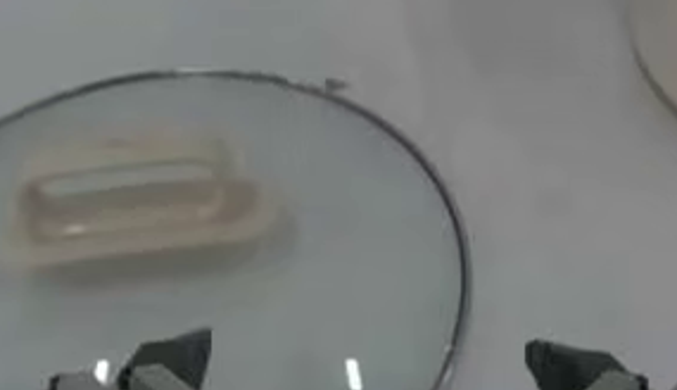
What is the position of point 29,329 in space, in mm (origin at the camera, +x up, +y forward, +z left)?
(-55, 320, 126)

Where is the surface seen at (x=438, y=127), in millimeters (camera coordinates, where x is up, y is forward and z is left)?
(36, 416, -53)

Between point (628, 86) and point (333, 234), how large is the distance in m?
0.200

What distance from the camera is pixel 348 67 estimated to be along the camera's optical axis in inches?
18.04

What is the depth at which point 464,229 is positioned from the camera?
1.155ft

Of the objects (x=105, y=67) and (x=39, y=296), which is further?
(x=105, y=67)

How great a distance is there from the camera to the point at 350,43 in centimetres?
47.7

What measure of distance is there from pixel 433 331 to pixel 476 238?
6.1 cm

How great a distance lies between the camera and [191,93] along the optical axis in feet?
1.412

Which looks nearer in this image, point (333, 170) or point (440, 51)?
point (333, 170)

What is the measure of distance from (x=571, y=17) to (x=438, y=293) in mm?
246

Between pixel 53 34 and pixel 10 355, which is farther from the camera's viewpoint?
pixel 53 34

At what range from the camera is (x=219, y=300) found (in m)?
0.328

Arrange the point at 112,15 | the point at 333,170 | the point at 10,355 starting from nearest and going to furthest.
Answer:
the point at 10,355 < the point at 333,170 < the point at 112,15

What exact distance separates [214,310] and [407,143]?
13.1 centimetres

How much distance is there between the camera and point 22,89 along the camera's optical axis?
451mm

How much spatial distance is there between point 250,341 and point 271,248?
4.9cm

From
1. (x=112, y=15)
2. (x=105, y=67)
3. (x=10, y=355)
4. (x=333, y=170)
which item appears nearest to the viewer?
(x=10, y=355)

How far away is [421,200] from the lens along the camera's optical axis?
14.37 inches

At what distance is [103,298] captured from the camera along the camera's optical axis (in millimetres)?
329

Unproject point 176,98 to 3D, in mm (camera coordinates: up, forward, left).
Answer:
(53, 427, 89)

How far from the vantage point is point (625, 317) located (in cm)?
32.4

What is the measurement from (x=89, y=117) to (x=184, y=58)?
0.077 meters
